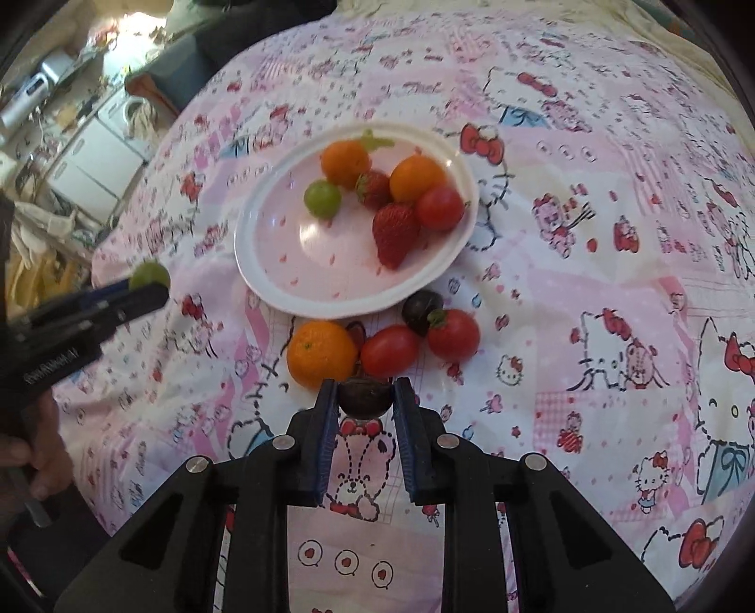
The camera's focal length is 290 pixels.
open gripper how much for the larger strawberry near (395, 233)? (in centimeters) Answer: 3.2 centimeters
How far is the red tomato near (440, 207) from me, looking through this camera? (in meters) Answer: 0.173 meters
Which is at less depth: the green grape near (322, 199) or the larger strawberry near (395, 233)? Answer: the larger strawberry
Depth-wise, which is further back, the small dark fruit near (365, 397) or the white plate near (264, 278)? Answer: the white plate
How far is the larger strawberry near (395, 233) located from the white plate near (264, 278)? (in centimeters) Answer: 10.2 centimeters
